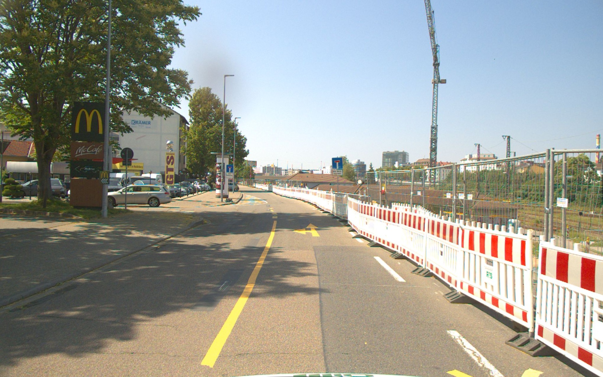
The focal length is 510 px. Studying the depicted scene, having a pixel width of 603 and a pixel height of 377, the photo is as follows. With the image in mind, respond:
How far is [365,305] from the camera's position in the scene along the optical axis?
6.78 m

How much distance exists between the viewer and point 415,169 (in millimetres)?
12600

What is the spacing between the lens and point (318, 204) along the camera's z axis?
3509 centimetres

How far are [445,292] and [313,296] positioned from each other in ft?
6.99

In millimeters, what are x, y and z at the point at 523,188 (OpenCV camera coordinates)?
(2838, 42, 6646)

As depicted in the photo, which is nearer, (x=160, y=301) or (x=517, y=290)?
(x=517, y=290)

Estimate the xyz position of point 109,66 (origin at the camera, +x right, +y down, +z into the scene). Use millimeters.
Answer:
(-7775, -4487, 20010)

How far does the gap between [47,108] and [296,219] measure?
37.0 ft

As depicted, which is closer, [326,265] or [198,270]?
[198,270]

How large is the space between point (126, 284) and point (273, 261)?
3.30 m

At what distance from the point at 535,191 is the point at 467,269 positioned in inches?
54.3

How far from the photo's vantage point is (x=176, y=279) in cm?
852

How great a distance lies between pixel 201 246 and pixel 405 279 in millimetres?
6504

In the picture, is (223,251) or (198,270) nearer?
(198,270)

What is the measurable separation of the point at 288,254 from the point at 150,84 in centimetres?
1312

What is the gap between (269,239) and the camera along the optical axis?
1526 cm

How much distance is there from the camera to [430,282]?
28.1ft

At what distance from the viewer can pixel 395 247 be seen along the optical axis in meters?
12.0

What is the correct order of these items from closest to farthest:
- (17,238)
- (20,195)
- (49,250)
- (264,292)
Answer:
(264,292)
(49,250)
(17,238)
(20,195)

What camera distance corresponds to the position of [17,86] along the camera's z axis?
1991 cm

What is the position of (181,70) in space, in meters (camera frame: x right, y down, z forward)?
(-6.20, -5.46, 25.19)

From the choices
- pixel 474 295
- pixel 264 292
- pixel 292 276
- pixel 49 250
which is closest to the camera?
pixel 474 295

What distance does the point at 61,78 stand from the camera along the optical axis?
20.7 m
